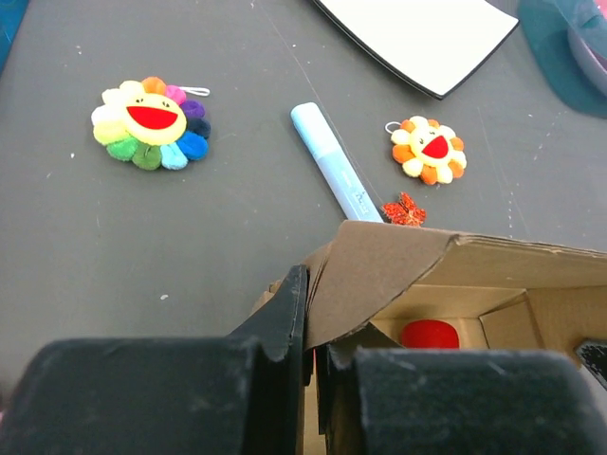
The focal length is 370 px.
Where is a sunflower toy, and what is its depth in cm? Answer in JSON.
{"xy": [146, 123], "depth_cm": 23.1}
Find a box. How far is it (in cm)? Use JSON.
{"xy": [510, 294], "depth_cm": 24.7}
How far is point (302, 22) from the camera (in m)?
0.346
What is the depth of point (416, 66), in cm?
34.5
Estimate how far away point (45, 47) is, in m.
0.250
